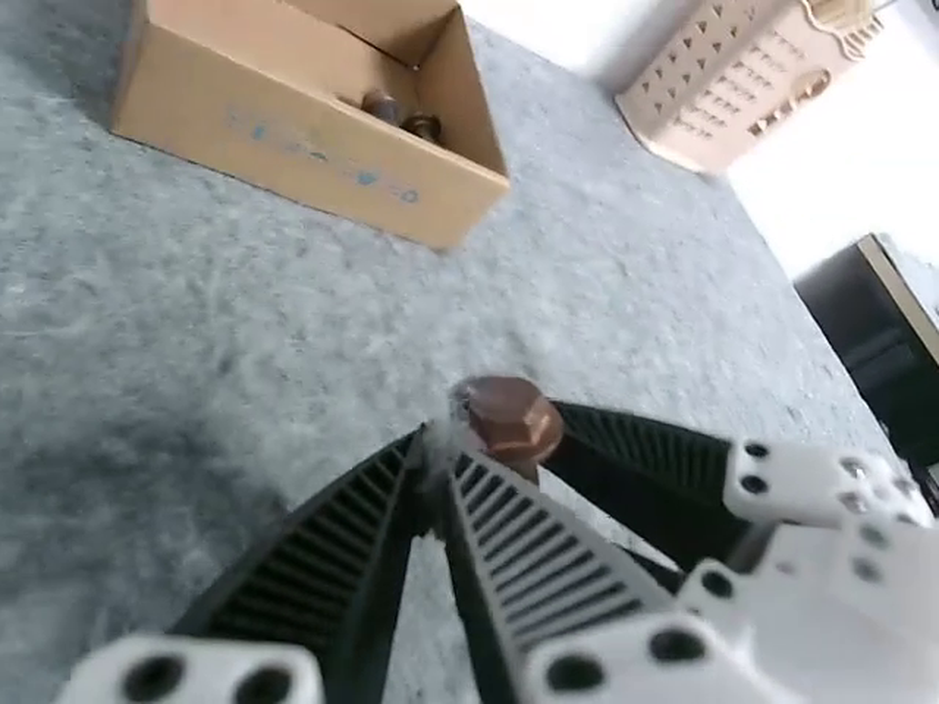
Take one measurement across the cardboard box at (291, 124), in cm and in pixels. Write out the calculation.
Actual size ≈ 16.8 cm
Endpoints: (112, 124), (492, 124)
Apparent size = 492 - 112 = 380 px
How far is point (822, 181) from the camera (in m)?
0.88
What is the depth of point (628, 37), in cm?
59.1
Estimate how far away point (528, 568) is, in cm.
9.5
